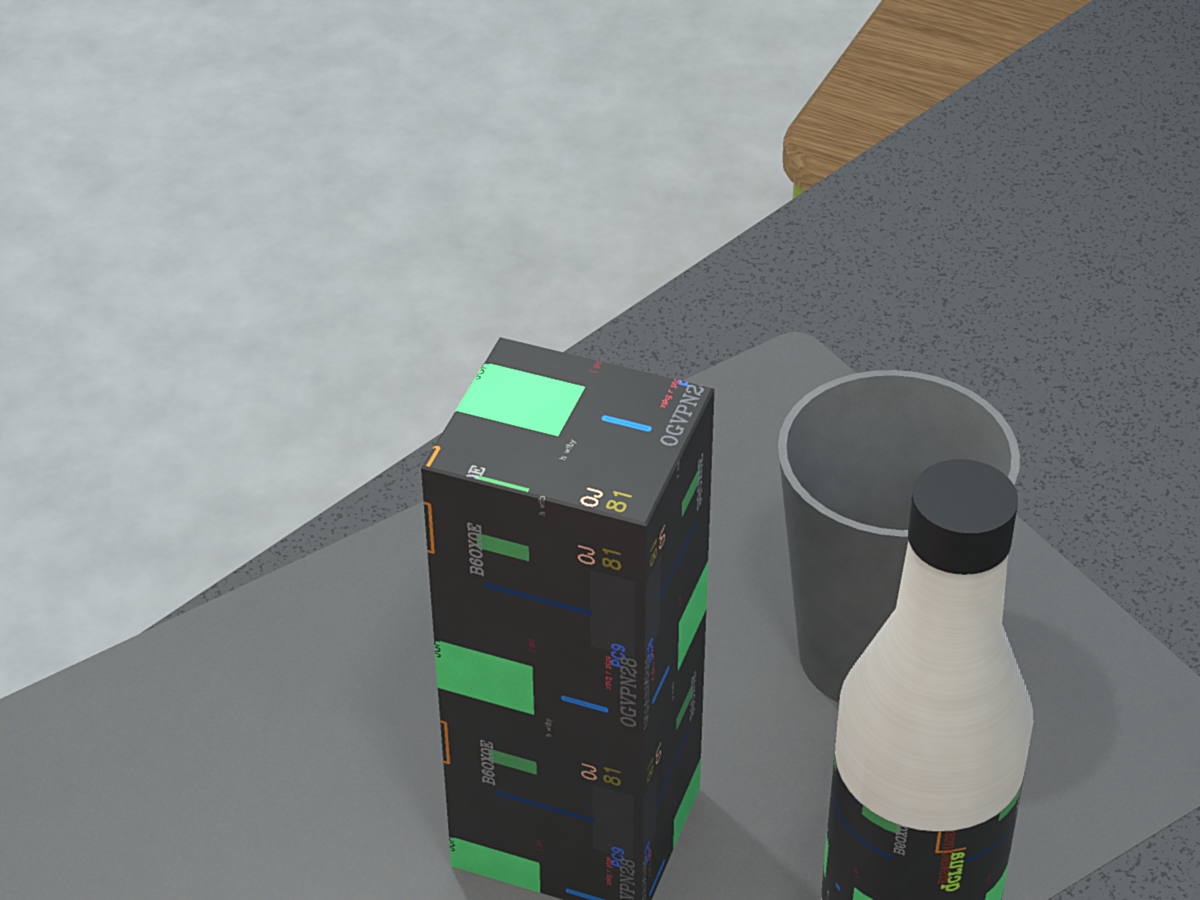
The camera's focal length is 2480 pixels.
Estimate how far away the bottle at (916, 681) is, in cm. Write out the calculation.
Actual size: about 5.5 cm
Endpoints: (847, 675), (1027, 692)
Apparent size = sqrt((1027 - 847)^2 + (692 - 675)^2) = 181 px
Distance = focal length * actual size / apparent size = 2480 * 5.5 / 181 = 75.4 cm
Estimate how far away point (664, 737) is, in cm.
83.9
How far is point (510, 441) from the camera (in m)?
0.766
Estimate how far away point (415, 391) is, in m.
2.245
